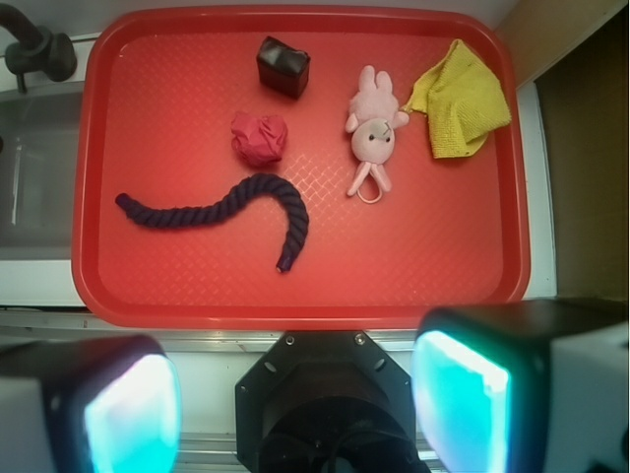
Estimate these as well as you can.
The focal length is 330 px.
Input: how far the spot at pixel (x=230, y=312) from the spot at pixel (x=473, y=101)
Answer in centimetres.
Output: About 27.5 centimeters.
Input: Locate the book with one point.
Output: This image doesn't seem to have a book in it.
Input: Need depth of the pink plush toy from the camera. Answer in centimetres.
Output: Approximately 26.2 centimeters.
Input: Report the depth value at the red tray seen at (x=296, y=313). Answer in centimetres.
Output: 27.6 centimeters.
